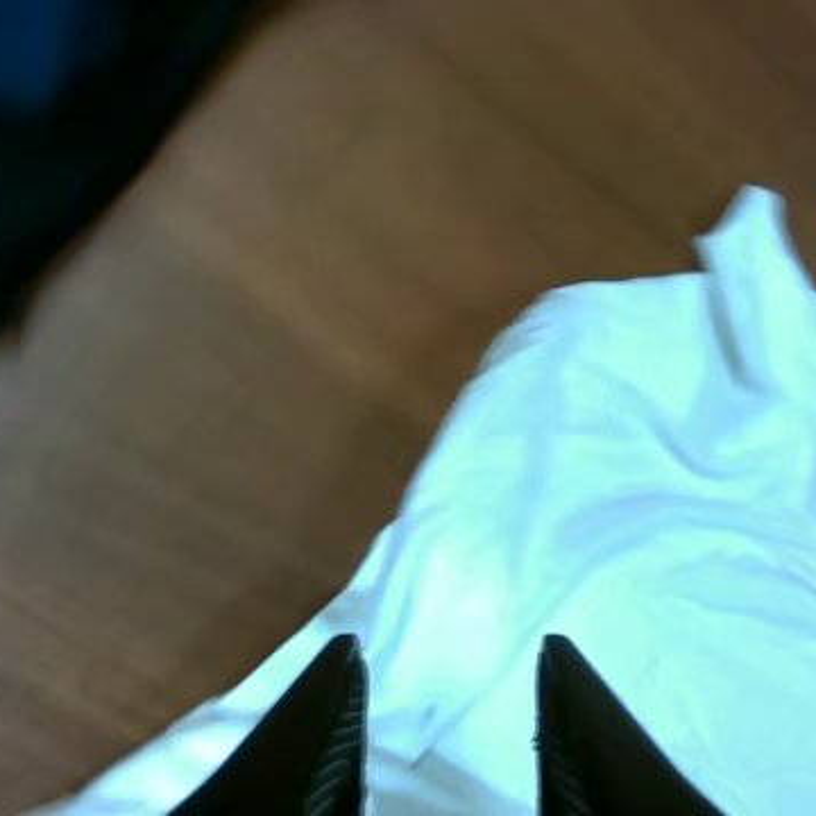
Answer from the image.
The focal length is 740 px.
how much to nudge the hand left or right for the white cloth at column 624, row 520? right by 7.0 centimetres
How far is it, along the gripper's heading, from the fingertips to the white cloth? approx. 18.4 centimetres
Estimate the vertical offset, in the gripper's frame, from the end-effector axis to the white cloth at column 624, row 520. down by 10.4 centimetres
